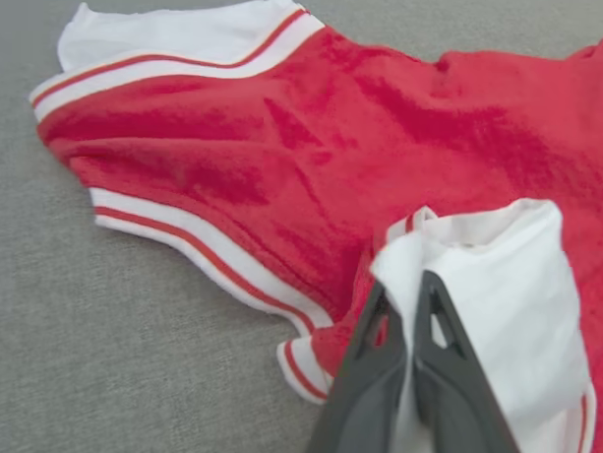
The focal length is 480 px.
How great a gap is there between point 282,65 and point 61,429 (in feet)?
0.616

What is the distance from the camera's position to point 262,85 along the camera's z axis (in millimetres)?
247

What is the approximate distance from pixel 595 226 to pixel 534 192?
3.3 cm

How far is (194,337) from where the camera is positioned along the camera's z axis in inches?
7.88

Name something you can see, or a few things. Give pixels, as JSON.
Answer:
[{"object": "white sleeve", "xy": [510, 306]}]

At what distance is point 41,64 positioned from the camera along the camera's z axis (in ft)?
0.974

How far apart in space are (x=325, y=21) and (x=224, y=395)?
0.256 m

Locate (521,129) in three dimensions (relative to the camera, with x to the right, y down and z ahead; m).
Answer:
(0.111, -0.050, 0.230)

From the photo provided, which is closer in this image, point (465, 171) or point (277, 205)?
point (277, 205)

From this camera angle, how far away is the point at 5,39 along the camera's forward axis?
0.313 meters

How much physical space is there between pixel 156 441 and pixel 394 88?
7.80 inches

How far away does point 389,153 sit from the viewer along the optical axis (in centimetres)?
24.8

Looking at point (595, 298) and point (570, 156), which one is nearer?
point (595, 298)

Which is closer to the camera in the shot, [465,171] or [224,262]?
[224,262]

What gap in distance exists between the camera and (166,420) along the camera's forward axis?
18.3 centimetres

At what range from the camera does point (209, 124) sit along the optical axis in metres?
0.223

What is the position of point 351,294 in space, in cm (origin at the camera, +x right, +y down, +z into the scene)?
(1.9, 2.6, 18.6)

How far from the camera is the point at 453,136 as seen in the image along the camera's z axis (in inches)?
9.63
